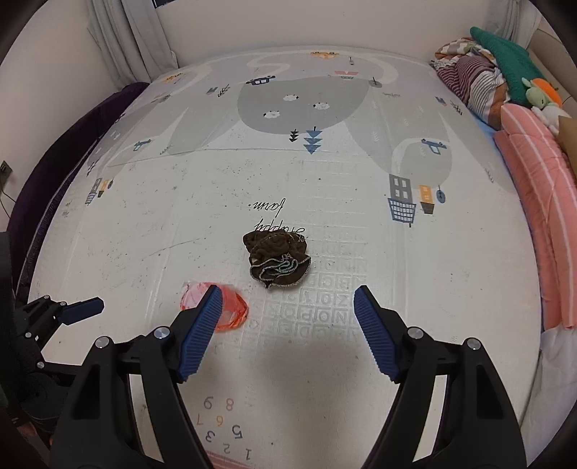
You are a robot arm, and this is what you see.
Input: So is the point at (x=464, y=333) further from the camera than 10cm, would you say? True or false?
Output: true
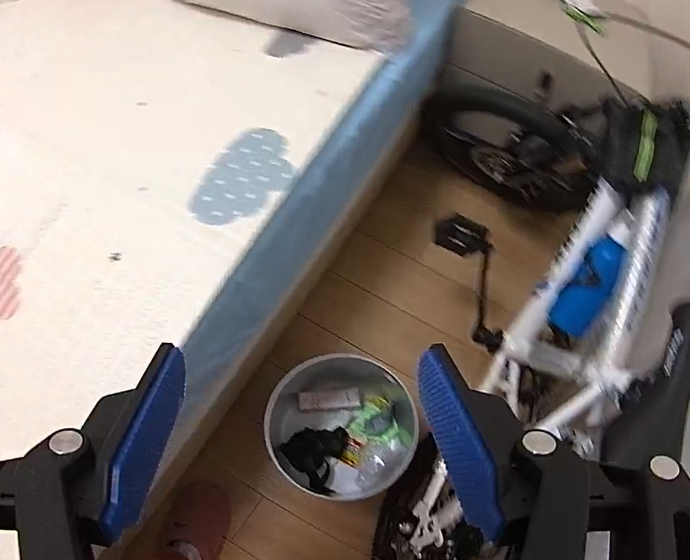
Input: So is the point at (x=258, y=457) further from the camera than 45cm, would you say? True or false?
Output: true
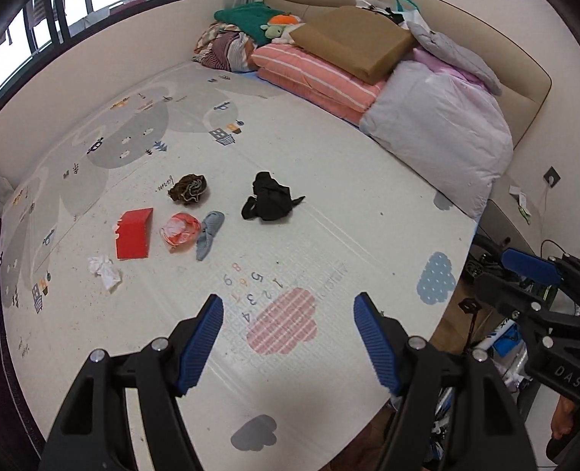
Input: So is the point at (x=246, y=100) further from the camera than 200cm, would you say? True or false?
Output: false
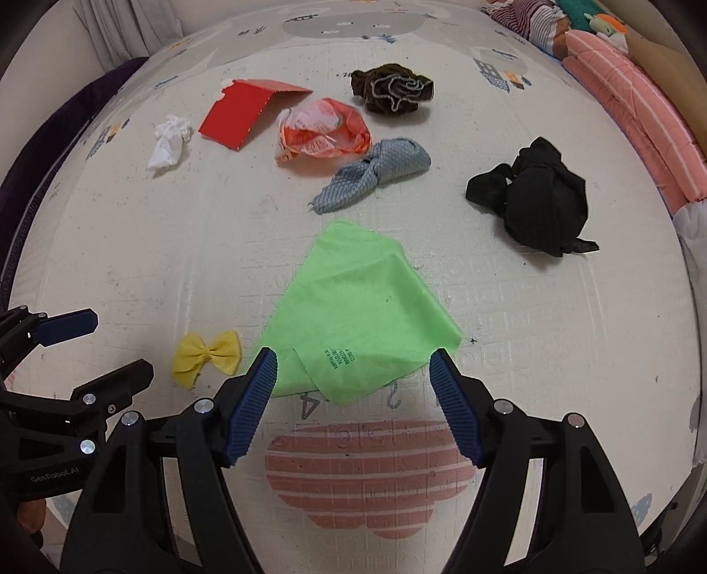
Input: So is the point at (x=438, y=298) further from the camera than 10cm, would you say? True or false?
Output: true
